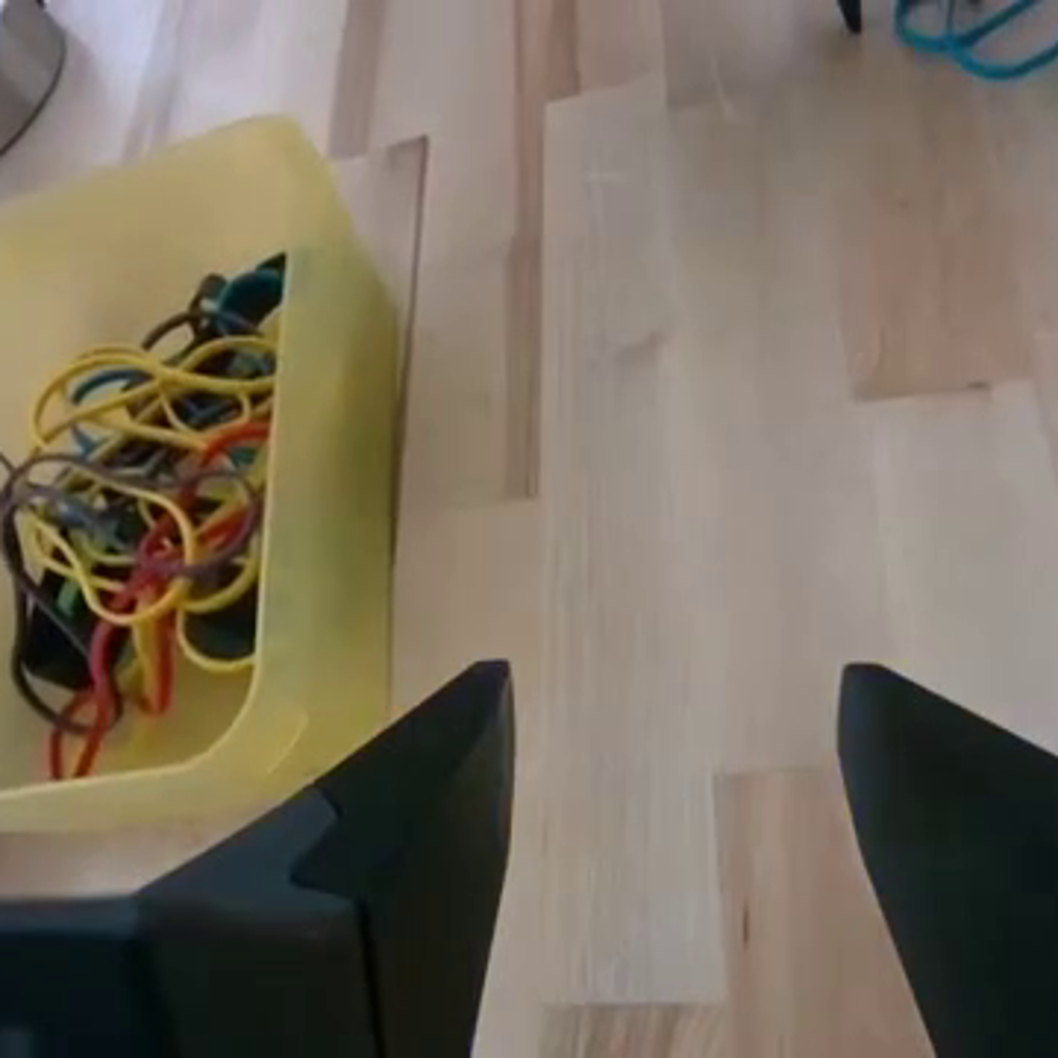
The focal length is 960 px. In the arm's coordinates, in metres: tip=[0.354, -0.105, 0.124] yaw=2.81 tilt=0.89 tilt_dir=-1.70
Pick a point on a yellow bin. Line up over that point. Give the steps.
Yellow bin: at (86, 260)
Where the gripper would land: (770, 882)
Error right in the image ≈ -0.198 m
Error up in the image ≈ 0.191 m
Image right, in the arm's axes = (cos(yaw), sin(yaw)) = (cos(2.81), sin(2.81)) = (-0.946, 0.326)
Image up, in the arm's axes = (-sin(yaw), cos(yaw)) = (-0.326, -0.946)
Move = error right × image right + error up × image up = -0.198 × (-0.946, 0.326) + 0.191 × (-0.326, -0.946) = (0.125, -0.245) m
Goal = tip + move = (0.354, -0.105) + (0.125, -0.245) = (0.479, -0.350) m
Length of the move = √(0.125² + (-0.245)²) = 0.275 m
Lined up before the move (within 0.02 m)? 0.275 ≥ 0.02, so no
